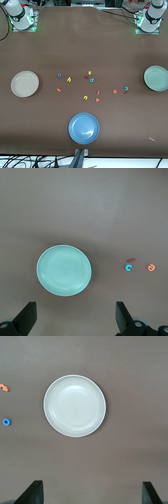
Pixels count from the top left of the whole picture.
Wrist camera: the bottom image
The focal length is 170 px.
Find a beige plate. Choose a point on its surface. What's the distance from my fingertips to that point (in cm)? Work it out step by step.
Where the fingertips would meet: at (94, 485), depth ≈ 16.4 cm
Beige plate: at (74, 412), depth ≈ 55.9 cm
Forward = object depth - fingertip depth = 55.9 - 16.4 = 39.5 cm
Right of the fingertips ≈ -9.0 cm
Down from the fingertips ≈ -9.9 cm
Total distance = √(forward² + right² + down²) = √(39.5² + (-9.0)² + (-9.9)²) = 41.7 cm
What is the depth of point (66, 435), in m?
0.567
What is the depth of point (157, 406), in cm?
54.9
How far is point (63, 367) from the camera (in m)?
0.533
